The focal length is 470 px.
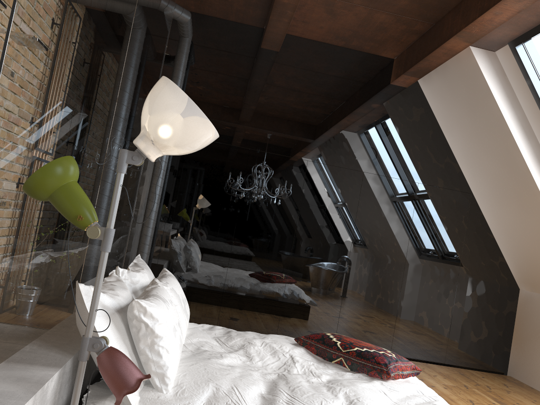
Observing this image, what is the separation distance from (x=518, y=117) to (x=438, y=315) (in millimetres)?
2340

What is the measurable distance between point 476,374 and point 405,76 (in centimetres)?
337

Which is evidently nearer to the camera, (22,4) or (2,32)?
(22,4)

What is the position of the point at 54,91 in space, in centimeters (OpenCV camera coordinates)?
(-81, -42, 175)

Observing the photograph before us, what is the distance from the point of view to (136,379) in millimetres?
1418

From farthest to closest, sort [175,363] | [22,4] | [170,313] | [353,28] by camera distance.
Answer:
1. [353,28]
2. [170,313]
3. [175,363]
4. [22,4]

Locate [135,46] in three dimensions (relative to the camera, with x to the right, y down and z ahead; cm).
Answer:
(-85, -99, 295)

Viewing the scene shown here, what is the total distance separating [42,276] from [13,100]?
88cm

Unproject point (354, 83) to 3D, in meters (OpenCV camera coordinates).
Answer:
(0.96, -1.36, 5.34)

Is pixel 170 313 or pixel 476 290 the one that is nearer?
pixel 170 313

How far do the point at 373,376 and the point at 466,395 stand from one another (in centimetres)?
200

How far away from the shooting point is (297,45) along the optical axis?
527cm

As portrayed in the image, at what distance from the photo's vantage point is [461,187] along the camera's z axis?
5.46 m

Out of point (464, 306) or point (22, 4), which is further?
point (464, 306)

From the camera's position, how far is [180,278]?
5.01 meters

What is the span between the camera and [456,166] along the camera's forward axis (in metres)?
5.47

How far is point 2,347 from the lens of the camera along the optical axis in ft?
5.66

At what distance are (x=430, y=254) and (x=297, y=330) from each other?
176 centimetres

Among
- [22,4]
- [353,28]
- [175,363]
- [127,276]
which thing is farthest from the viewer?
[353,28]

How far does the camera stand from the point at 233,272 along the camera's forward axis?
509 centimetres

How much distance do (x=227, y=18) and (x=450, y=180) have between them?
314cm

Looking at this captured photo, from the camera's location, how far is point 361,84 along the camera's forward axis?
5350 mm

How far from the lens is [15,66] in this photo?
4.64 feet
